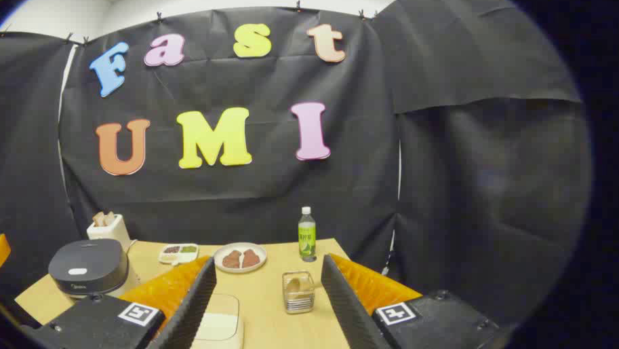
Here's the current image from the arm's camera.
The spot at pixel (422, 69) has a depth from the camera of 79.9 centimeters.
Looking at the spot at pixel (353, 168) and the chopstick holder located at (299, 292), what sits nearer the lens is the chopstick holder located at (299, 292).
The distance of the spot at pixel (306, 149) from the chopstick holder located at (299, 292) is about 72.9 centimeters.
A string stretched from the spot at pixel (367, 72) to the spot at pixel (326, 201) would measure 80.2 centimeters.
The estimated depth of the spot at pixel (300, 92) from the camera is 101.1 centimeters.
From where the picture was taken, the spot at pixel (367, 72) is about 103.9 centimeters away.
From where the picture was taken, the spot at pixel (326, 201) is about 104.7 centimeters away.
